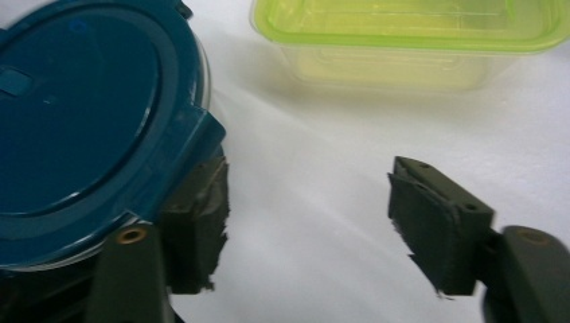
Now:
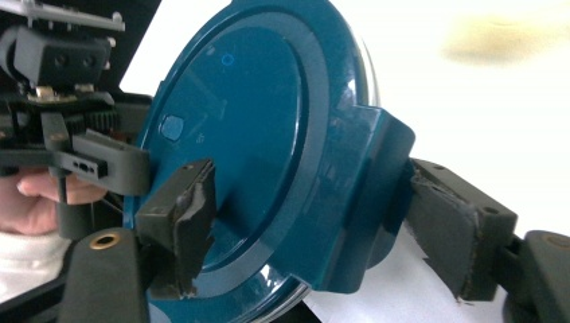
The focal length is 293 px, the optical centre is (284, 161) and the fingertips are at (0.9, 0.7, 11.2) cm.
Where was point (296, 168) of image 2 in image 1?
[139, 144]
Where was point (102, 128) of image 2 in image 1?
out of view
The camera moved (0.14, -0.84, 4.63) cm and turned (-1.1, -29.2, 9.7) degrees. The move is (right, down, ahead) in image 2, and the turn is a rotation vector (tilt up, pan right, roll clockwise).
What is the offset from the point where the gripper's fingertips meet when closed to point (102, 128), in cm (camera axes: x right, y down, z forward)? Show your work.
In image 1: out of view, so can't triangulate
Depth ~ 20.1 cm
Right of the camera = (x - centre x) * depth / focal length = (102 - 284) * 20.1 / 293 = -12.5 cm
Down from the camera = (y - centre y) * depth / focal length = (128 - 161) * 20.1 / 293 = -2.3 cm
Offset = (right, down, depth) - fingertips = (-12.5, -2.3, 20.1) - (0.9, 0.7, 11.2) = (-13.4, -3.0, 8.9) cm
Would closing now pinch that exact spot? no
